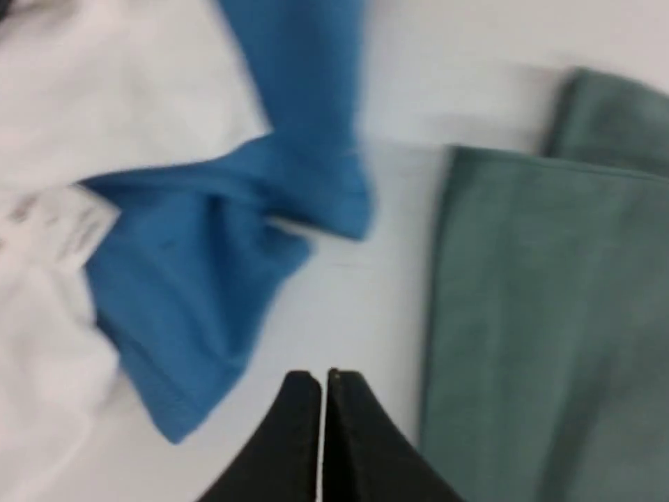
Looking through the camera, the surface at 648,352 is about 21 centimetres away.
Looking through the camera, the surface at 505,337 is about 21 centimetres away.
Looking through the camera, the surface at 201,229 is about 21 centimetres away.
